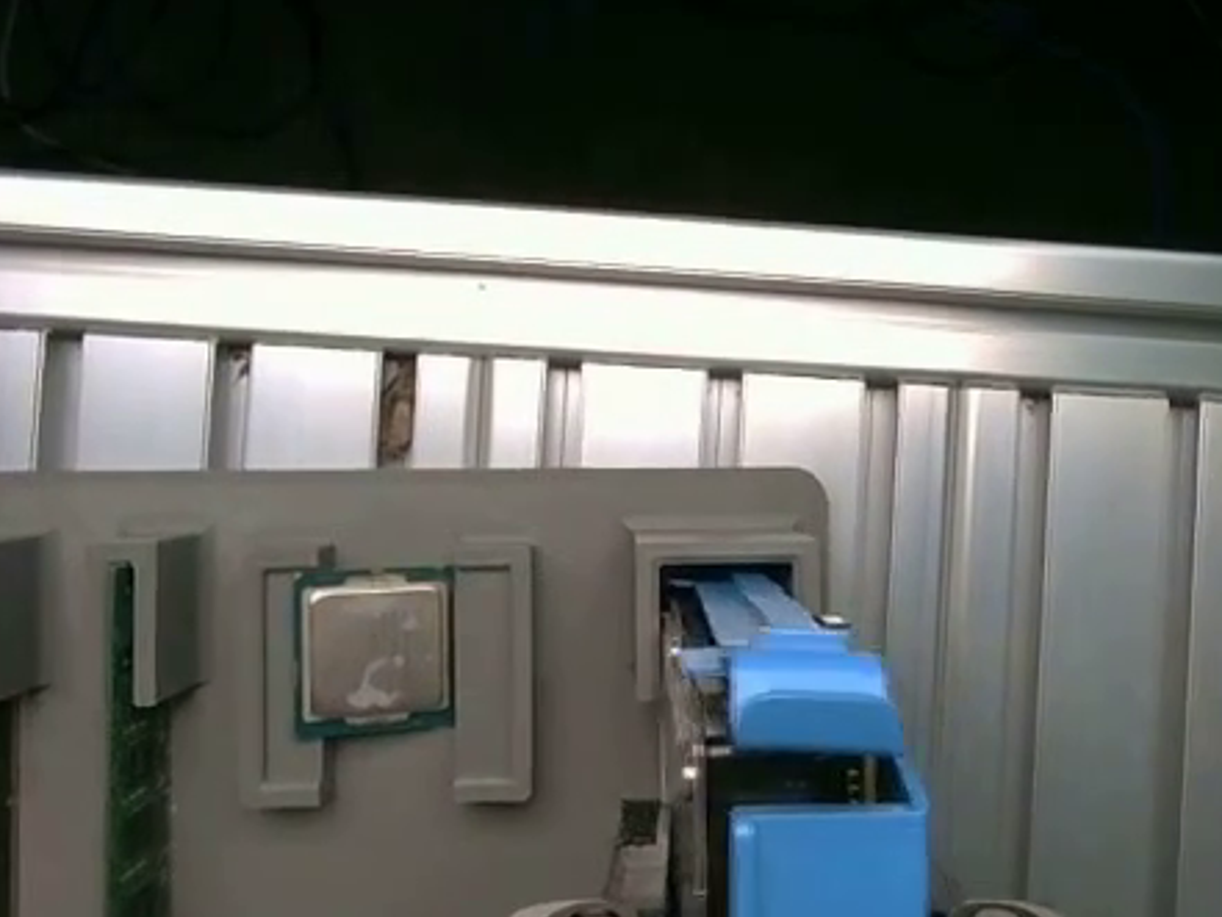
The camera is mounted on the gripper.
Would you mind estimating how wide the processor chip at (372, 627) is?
3.3 centimeters.
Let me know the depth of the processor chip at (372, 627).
24.9 centimeters.
